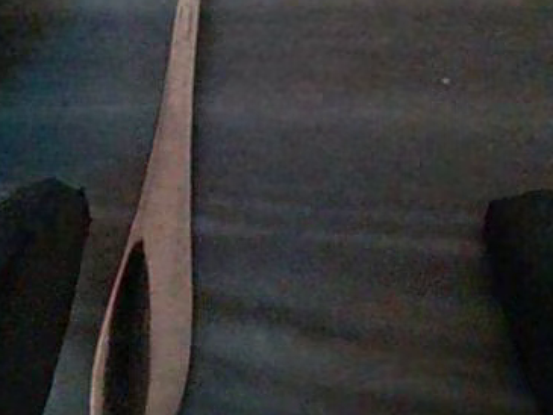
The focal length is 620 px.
Guess how far the spot at (x=52, y=164) is from the lens. Tell me briefly. -> 109 mm or so.
If I drew a straight line from the spot at (x=308, y=253) to the spot at (x=52, y=164), how long would it be? Tell me briefly. -> Estimated: 49 mm.
Judging by depth only, is the spot at (x=543, y=106) nearer to the viewer than the spot at (x=2, y=391)? -> Nope.
How much farther away does the spot at (x=134, y=52) sit than the spot at (x=129, y=359)? Tell me briefly. -> 22 mm.
How far away from the viewer does the spot at (x=308, y=253) sit? Tell me briefly. -> Estimated at 99 mm.
is the camera less than 200 mm away from the spot at (x=529, y=168) -> Yep.
How far does the spot at (x=543, y=106) sit from the spot at (x=134, y=52)? Tell me briefly. -> roughly 74 mm
Report the point-to-point distance between the spot at (x=2, y=391) and the spot at (x=129, y=359). Tell me briefly. -> Around 27 mm, point to point.
